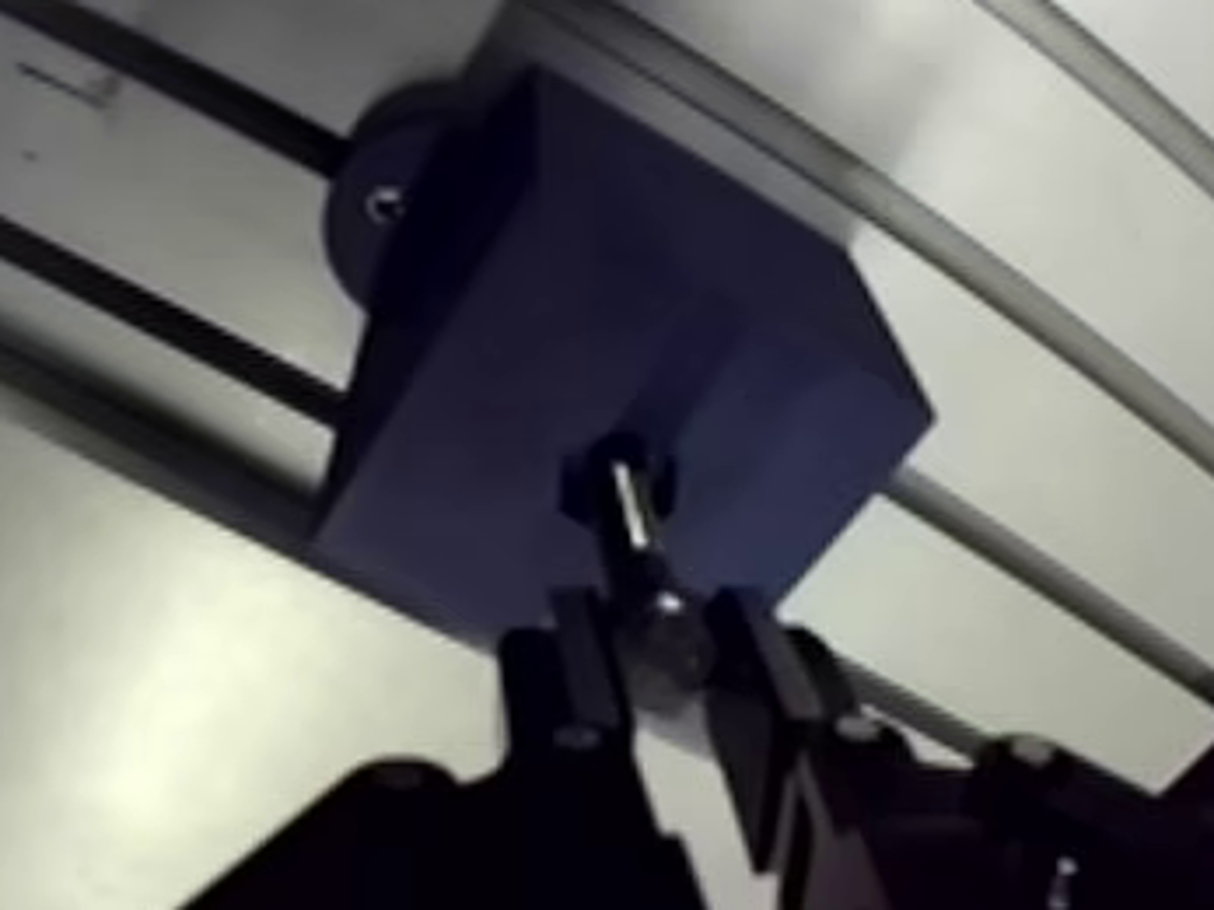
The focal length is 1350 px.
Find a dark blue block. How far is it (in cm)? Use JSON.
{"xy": [603, 299], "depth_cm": 19.3}
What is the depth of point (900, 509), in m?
0.292
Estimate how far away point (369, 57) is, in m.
0.245
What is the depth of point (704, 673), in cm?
17.3
